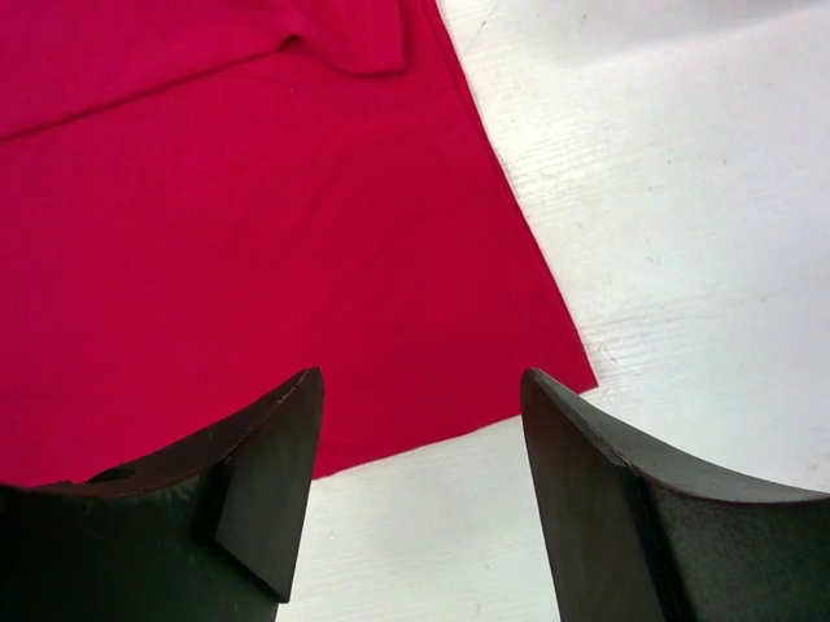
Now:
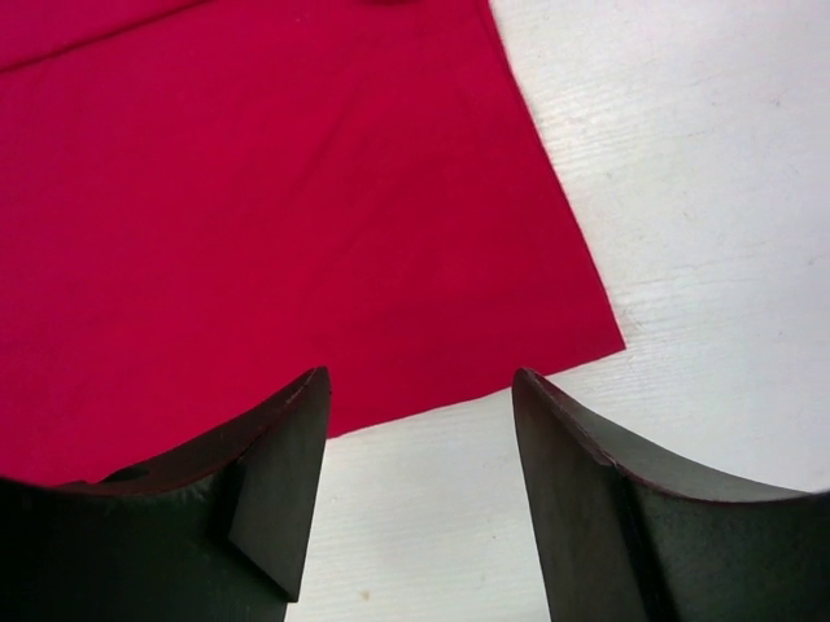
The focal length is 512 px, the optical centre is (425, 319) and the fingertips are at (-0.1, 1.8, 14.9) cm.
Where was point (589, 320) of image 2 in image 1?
[564, 358]
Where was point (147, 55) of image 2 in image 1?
[149, 122]
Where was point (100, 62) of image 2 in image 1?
[103, 130]
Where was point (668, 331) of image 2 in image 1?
[640, 365]
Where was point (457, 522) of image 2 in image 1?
[450, 554]
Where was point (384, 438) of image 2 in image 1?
[378, 475]
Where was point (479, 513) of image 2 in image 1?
[471, 544]
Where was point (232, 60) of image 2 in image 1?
[231, 126]
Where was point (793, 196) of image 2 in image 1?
[744, 241]
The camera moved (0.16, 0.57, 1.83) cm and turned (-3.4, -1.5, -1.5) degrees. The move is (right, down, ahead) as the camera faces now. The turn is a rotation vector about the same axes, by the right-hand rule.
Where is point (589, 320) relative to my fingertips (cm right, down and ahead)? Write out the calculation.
Match in image 1: (564, 358)
Lens distortion: small, but there's too little parallax to triangulate reliably
Depth by eye: about 24.3 cm
Right of the camera = (x - centre x) * depth / focal length = (589 - 425) * 24.3 / 512 = 7.8 cm
Down from the camera = (y - centre y) * depth / focal length = (320 - 319) * 24.3 / 512 = 0.0 cm
From the fingertips = (right, down, depth) - fingertips = (7.8, 0.0, 24.3) - (-0.1, 1.8, 14.9) = (7.9, -1.8, 9.4) cm
Between the fingers? no
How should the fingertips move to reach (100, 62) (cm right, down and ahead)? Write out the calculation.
Match in image 1: (103, 130)
Lens distortion: small
Without the rotation = (103, 130) rotated by (3.4, 1.5, 1.5) degrees = (119, 90)
Parallax in y = 90 - 62 = 28 px
Pixels from centre = 90 - 319 = -229 px
Depth = (focal length * move down - pixels from centre * move ahead) / parallax = (512 * 0.57 - (-229) * 1.83) / 28 = (291.84 - (-419.07)) / 28 = 710.91 / 28 = 25.4 cm
Right of the camera: about -16.4 cm
Down from the camera: about -12.9 cm
From the fingertips = (right, down, depth) - fingertips = (-16.4, -12.9, 25.4) - (-0.1, 1.8, 14.9) = (-16.3, -14.7, 10.5) cm
Between the fingers? no
